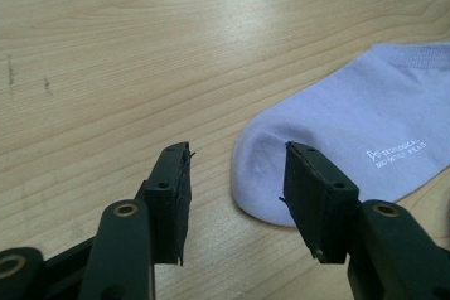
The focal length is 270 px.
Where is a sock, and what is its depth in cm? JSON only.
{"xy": [386, 115], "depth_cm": 16.4}
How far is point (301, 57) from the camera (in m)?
0.19
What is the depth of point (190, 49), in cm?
19.3
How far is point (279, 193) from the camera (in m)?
0.14
